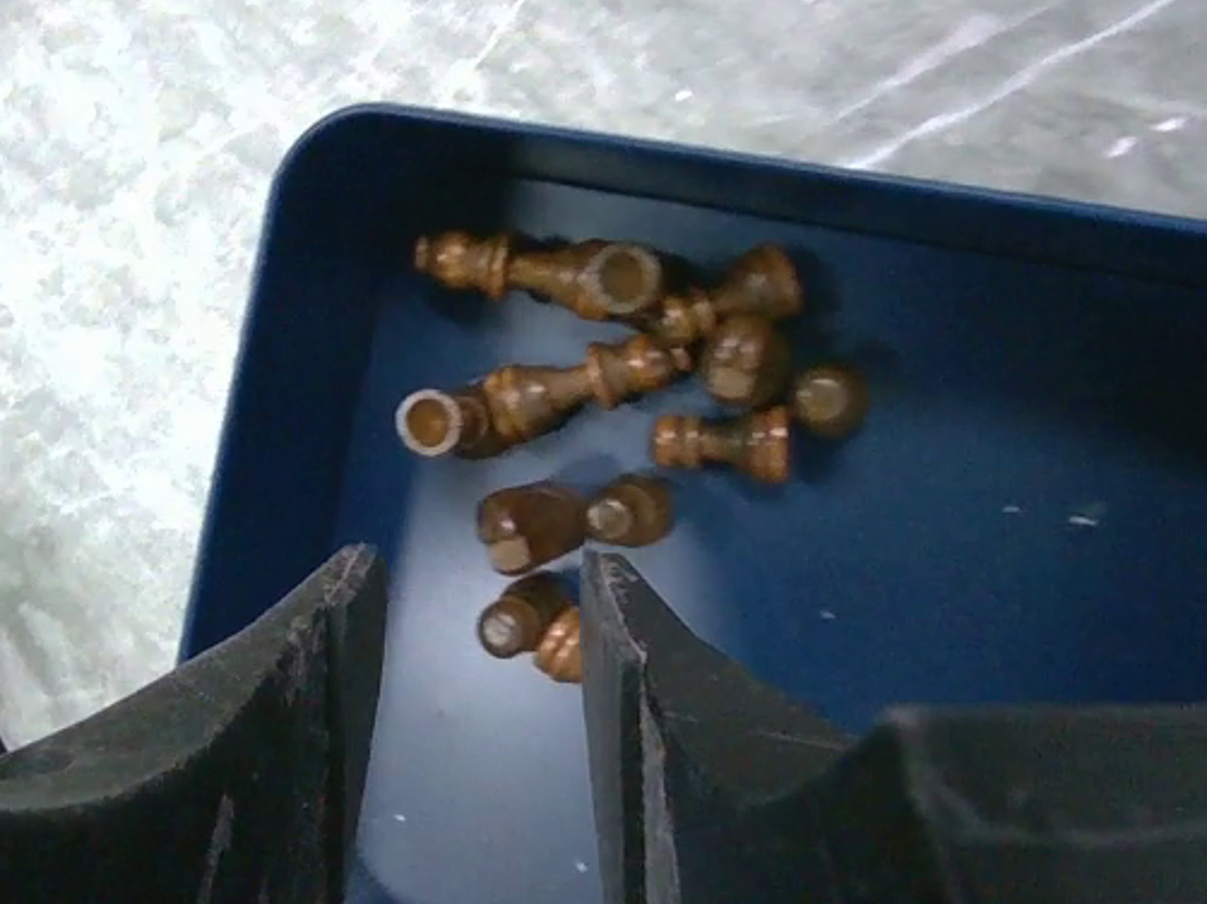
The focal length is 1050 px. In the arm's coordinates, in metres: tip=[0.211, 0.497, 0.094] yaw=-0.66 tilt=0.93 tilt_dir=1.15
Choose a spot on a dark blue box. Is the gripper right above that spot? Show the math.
Dark blue box: at (1167, 522)
Spot straight below the gripper: (612, 540)
Gap right in the image ~ 0.107 m
Gap up in the image ~ 0.004 m
Image right, in the arm's axes = (cos(yaw), sin(yaw)) = (cos(-0.66), sin(-0.66)) = (0.790, -0.613)
Image up, in the arm's axes = (-sin(yaw), cos(yaw)) = (0.613, 0.790)
Move = gap right * image right + gap up * image up = 0.107 * (0.790, -0.613) + 0.004 * (0.613, 0.790) = (0.087, -0.062) m
Goal = tip + move = (0.211, 0.497) + (0.087, -0.062) = (0.298, 0.435) m
Distance to move = sqrt(0.087**2 + (-0.062)**2) = 0.107 m
Lined up (within 0.02 m)? 0.107 >= 0.02, so no
